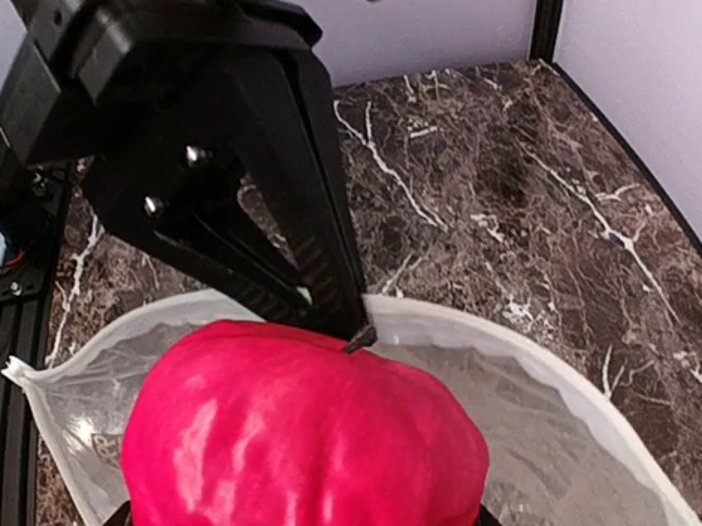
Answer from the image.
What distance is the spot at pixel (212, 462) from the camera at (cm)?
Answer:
approximately 7 centimeters
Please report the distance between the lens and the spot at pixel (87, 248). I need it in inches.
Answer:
approximately 21 inches
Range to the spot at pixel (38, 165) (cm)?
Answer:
approximately 11 centimeters
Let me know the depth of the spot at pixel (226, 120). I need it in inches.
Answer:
approximately 4 inches
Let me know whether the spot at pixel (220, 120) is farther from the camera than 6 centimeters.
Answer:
yes
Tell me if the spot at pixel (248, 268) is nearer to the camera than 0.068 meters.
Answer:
no
